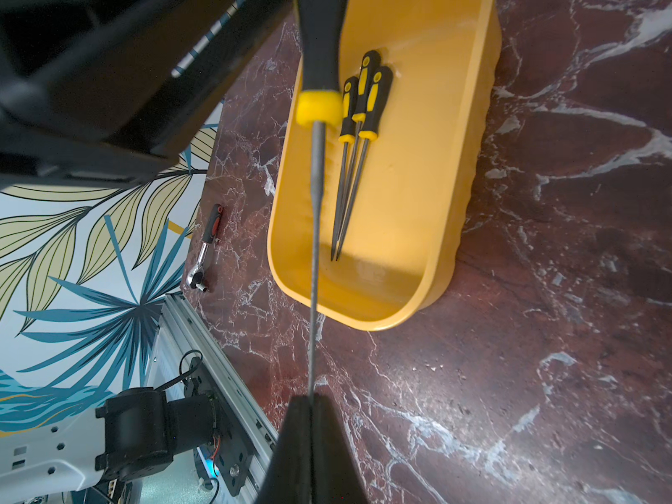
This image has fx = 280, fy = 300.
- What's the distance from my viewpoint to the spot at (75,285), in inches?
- 19.2 inches.
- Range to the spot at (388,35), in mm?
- 265 millimetres.
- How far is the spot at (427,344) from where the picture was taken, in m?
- 0.232 metres.
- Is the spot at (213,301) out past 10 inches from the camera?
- Yes.
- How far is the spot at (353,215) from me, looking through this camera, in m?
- 0.287 metres.
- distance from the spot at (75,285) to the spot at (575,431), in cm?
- 70.3 centimetres.
